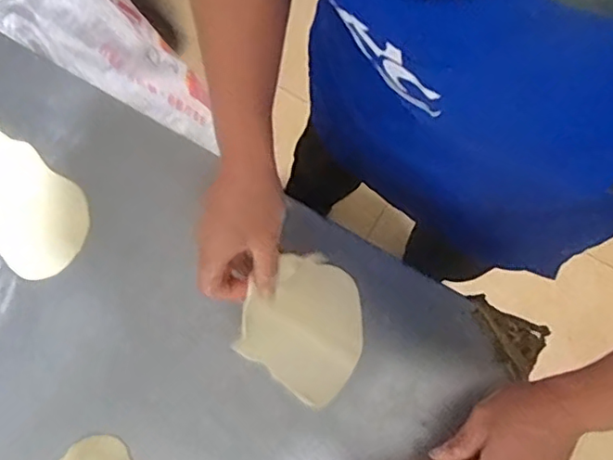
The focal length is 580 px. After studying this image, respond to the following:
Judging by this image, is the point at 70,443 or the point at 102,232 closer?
the point at 70,443

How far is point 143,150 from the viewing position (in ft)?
1.978

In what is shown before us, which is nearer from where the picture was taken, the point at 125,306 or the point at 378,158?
the point at 125,306

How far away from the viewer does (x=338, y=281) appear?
0.565 meters

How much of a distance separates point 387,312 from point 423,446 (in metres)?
0.127

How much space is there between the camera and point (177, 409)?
1.762 ft

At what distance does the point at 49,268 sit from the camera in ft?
1.886

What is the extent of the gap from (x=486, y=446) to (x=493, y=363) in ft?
0.366

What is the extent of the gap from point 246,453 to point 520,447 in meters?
0.233

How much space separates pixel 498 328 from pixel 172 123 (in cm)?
79.1

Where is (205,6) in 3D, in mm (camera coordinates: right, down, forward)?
(-71, -157, 404)

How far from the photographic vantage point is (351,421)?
0.541m

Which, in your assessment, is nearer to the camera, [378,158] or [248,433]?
[248,433]

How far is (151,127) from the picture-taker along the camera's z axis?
1.994 feet

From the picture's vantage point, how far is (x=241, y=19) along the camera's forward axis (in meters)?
0.406

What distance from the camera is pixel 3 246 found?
58.0 cm

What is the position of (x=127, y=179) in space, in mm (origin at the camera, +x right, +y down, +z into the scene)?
(-188, -53, 602)

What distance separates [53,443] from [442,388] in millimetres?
368

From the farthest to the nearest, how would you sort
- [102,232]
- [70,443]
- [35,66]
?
[35,66] → [102,232] → [70,443]

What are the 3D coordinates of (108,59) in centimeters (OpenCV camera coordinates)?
(-33.7, -28.9, 97.1)

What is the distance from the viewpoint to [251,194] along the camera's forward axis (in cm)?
44.4

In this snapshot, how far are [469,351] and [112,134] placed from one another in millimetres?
428

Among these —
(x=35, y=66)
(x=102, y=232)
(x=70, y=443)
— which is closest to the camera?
(x=70, y=443)
